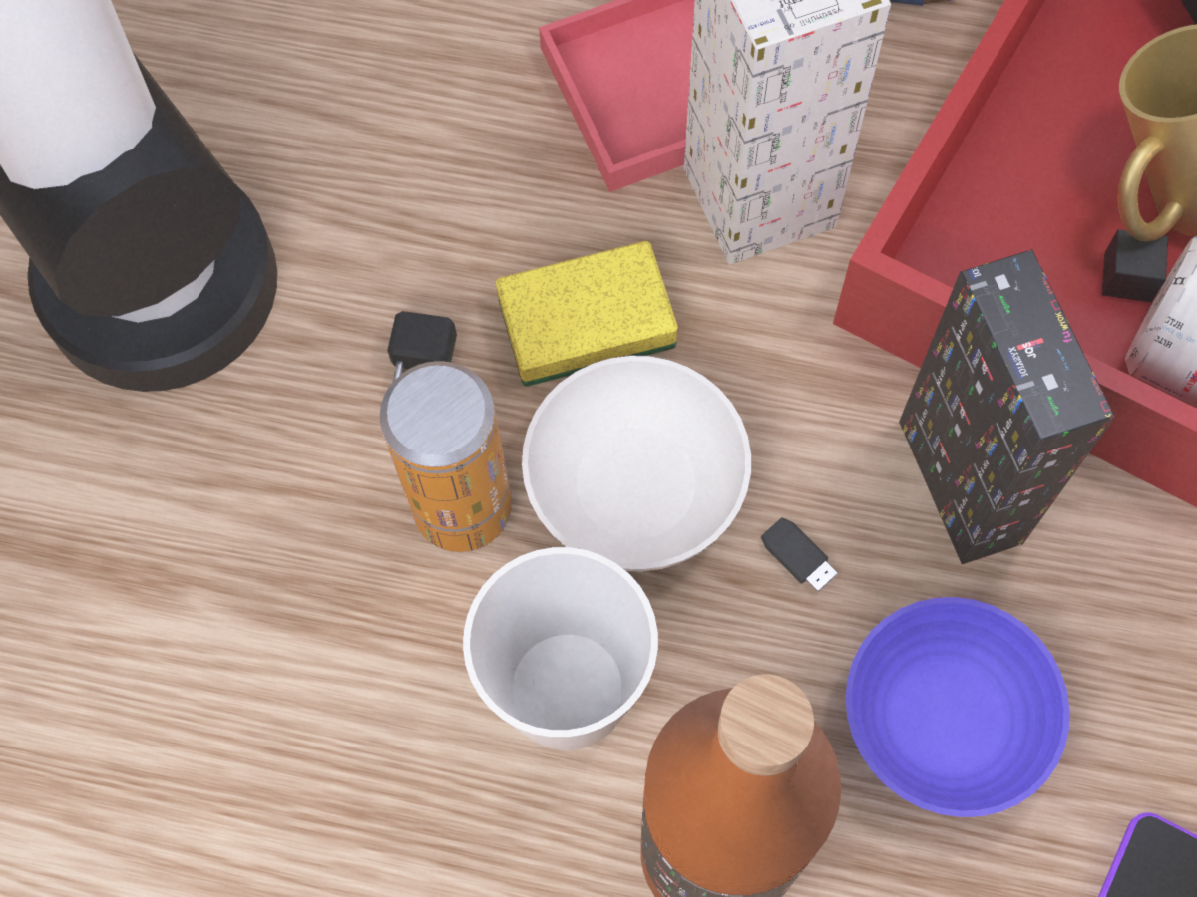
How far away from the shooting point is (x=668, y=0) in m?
0.98

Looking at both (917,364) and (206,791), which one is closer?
(206,791)

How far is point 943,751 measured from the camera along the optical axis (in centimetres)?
81.7

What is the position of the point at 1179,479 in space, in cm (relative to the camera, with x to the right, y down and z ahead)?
(30.4, 1.6, 85.2)

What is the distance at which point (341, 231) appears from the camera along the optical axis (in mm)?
937

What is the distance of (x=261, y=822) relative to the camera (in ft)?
2.67

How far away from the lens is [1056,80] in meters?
0.96

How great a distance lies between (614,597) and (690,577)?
0.09 metres

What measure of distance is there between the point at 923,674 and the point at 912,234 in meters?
0.26

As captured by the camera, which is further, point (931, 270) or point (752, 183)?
point (931, 270)

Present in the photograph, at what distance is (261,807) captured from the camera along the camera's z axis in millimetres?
816

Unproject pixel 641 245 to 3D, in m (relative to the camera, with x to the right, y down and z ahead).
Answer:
(0.024, -0.112, 0.902)

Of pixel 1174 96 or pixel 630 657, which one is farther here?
pixel 1174 96

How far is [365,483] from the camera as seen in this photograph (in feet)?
2.88

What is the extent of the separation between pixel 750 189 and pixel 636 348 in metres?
0.11

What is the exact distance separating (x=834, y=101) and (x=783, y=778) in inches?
15.02

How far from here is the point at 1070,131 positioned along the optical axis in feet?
3.12
